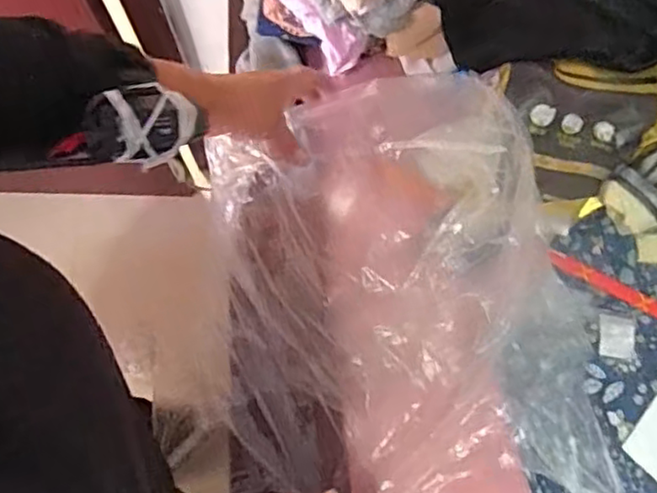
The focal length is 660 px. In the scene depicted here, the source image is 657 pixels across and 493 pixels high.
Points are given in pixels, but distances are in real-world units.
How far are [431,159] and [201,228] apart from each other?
987 millimetres

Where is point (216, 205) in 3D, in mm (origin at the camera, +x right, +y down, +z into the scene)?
(-112, -42, 661)

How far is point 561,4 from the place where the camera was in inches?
22.86

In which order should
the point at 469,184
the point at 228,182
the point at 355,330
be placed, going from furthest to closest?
the point at 228,182, the point at 355,330, the point at 469,184

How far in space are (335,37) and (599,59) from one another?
0.830 ft

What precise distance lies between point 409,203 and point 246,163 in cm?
18.3

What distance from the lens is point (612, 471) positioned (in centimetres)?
56.8

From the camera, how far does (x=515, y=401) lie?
0.567 meters

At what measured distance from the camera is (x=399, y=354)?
0.560 m

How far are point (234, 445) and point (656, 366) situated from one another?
15.17 inches

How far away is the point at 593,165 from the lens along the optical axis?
1.892 feet

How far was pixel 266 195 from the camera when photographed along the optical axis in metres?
0.619

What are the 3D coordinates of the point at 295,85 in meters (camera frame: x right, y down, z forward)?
(-0.028, -0.136, 0.544)

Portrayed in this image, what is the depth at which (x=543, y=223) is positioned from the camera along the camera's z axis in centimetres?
58.4

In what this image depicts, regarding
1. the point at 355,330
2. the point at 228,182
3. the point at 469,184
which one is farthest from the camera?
the point at 228,182

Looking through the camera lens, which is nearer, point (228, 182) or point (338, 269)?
point (338, 269)

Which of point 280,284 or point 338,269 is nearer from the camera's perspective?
point 338,269

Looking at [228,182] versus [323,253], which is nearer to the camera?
[323,253]

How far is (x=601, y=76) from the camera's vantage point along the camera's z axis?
0.569 m

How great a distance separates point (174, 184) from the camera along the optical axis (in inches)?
56.38

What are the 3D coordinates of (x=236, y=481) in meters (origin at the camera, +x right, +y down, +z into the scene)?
(-0.076, 0.194, 0.570)

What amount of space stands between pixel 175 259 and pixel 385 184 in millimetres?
977

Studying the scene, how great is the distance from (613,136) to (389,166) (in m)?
0.216
